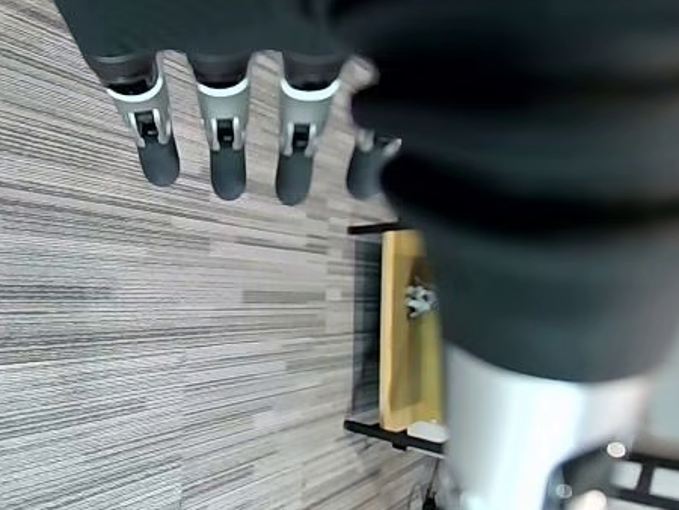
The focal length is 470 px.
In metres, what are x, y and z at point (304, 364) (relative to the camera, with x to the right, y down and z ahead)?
(-0.085, 0.261, 1.100)

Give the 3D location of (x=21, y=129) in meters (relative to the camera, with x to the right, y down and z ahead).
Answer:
(-0.412, -0.164, 0.582)

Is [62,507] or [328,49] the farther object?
[62,507]

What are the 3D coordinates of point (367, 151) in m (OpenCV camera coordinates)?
(0.008, -0.029, 0.138)

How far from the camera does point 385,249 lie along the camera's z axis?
1256 millimetres

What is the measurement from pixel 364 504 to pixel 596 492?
1441mm

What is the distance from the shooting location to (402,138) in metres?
0.062

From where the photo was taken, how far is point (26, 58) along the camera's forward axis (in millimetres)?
587

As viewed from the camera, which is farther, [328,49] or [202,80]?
[202,80]

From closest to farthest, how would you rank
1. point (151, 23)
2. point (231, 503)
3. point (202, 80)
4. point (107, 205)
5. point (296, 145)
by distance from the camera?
point (151, 23), point (202, 80), point (296, 145), point (107, 205), point (231, 503)

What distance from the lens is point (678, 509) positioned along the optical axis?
862 millimetres

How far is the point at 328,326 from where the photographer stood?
1.187m

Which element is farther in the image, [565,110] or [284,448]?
[284,448]

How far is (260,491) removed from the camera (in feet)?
3.183

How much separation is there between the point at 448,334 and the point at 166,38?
6.6 centimetres

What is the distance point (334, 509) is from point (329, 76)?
1.295 meters

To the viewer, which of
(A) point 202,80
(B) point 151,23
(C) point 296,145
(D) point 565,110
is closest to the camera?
(D) point 565,110

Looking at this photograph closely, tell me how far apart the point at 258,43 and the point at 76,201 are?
26.49 inches

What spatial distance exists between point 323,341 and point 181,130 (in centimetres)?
61.2

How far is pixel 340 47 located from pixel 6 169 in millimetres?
657

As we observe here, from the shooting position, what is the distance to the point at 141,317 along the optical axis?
736 mm

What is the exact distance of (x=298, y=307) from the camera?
108.2 cm

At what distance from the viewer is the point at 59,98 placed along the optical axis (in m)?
0.624
